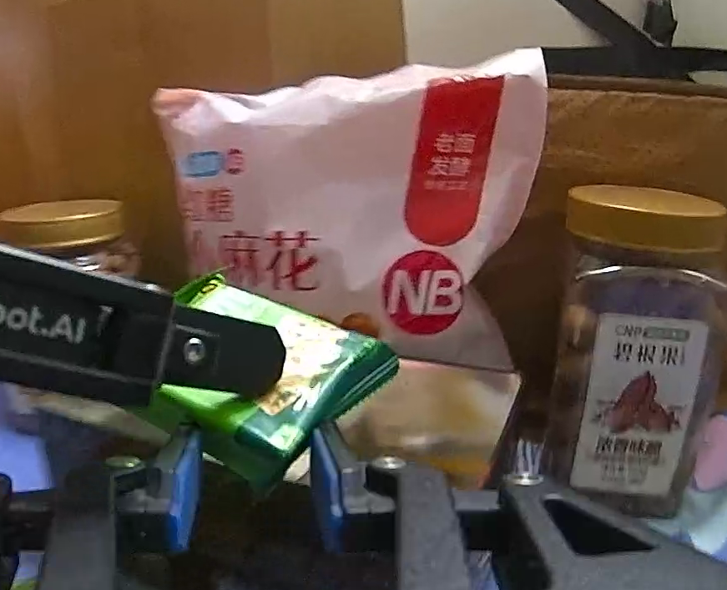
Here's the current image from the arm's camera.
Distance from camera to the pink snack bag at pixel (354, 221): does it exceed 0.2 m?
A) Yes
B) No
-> A
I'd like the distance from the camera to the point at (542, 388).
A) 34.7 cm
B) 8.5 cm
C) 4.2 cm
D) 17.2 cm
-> A
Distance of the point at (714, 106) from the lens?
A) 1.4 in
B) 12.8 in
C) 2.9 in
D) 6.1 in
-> B
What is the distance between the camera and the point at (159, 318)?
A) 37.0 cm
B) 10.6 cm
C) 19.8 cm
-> B
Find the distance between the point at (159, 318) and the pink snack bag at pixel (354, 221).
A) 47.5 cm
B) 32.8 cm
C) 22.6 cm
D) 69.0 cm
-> C
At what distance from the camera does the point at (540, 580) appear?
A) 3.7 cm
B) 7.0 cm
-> B
